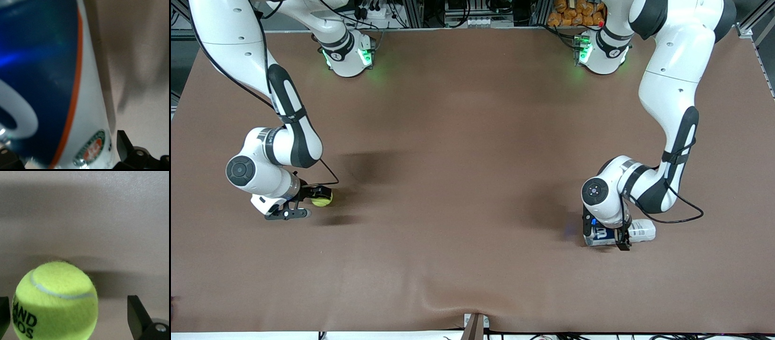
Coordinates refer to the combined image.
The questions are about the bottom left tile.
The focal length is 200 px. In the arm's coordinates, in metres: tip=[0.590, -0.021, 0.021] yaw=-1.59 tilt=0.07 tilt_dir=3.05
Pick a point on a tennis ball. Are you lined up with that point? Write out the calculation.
Tennis ball: at (56, 304)
Spot straight below the gripper: (68, 300)
Gap right in the picture ≈ -0.005 m
Gap up in the picture ≈ 0.016 m
Picture right, in the arm's axes = (cos(yaw), sin(yaw)) = (cos(-1.59), sin(-1.59)) = (-0.019, -1.000)
Picture up, in the arm's axes = (-sin(yaw), cos(yaw)) = (1.000, -0.019)
Move = gap right * picture right + gap up * picture up = -0.005 * (-0.019, -1.000) + 0.016 * (1.000, -0.019) = (0.016, 0.005) m
Goal = tip + move = (0.590, -0.021) + (0.016, 0.005) = (0.606, -0.016) m
Length of the move = sqrt(0.016^2 + 0.005^2) = 0.017 m
Lined up (within 0.02 m)? 0.017 < 0.02, so yes
